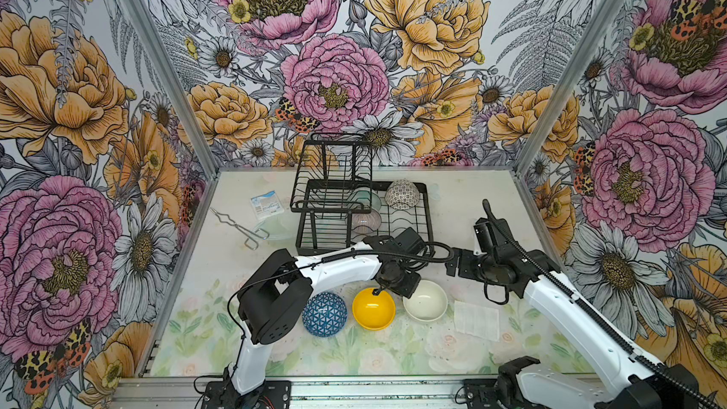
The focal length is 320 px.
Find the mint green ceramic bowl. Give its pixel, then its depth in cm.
(365, 198), 81.8 cm
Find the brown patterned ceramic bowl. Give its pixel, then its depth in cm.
(401, 194), 112.0 cm
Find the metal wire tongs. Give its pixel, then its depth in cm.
(251, 237), 104.8 cm
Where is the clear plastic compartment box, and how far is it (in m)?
(477, 321), 0.872 m
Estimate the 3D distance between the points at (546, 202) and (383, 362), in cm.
78.3
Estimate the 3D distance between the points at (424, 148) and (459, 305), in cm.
57.7
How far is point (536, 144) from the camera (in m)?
1.170
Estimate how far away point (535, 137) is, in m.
1.142
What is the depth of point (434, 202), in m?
1.146
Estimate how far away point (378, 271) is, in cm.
64.4
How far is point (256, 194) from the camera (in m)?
1.160
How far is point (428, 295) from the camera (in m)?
0.884
